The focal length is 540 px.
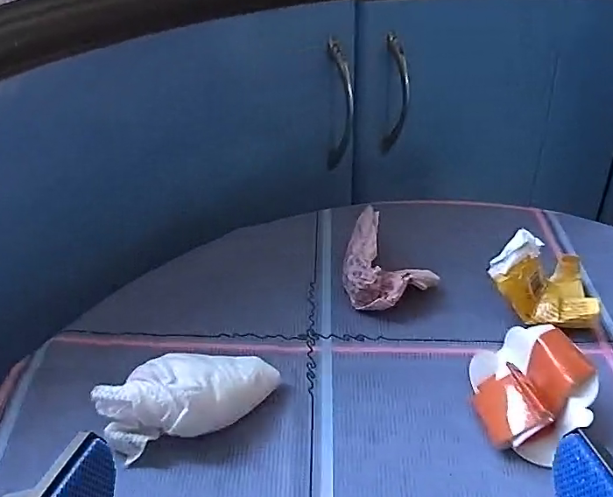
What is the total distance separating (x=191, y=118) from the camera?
352mm

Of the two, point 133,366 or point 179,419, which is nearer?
point 179,419

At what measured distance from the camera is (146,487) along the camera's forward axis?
0.214 m

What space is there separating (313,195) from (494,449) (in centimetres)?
28.1

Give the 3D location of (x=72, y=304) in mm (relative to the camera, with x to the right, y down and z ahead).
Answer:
(-163, 37, 349)

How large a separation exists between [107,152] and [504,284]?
253 mm

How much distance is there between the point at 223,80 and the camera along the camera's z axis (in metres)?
0.355

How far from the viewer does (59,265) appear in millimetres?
331

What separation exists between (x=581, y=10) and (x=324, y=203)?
1.604ft

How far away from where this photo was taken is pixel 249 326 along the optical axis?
0.974 ft

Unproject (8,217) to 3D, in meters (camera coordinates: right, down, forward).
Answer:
(-0.182, -0.022, 0.295)

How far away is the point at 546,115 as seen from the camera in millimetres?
681

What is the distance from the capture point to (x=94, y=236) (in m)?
0.340

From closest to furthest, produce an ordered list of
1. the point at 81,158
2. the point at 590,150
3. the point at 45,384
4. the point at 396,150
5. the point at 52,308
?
the point at 45,384
the point at 81,158
the point at 52,308
the point at 396,150
the point at 590,150

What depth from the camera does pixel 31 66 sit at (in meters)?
0.267

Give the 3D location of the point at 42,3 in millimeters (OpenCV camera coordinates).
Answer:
(-150, -141, 258)

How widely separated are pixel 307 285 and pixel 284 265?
25 mm

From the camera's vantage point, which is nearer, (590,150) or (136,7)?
(136,7)

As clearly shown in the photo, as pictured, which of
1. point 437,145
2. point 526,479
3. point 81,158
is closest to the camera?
point 526,479

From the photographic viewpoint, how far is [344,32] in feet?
1.320

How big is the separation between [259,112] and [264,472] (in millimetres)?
256

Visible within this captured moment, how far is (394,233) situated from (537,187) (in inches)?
19.52

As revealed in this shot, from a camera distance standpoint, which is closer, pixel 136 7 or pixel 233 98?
pixel 136 7
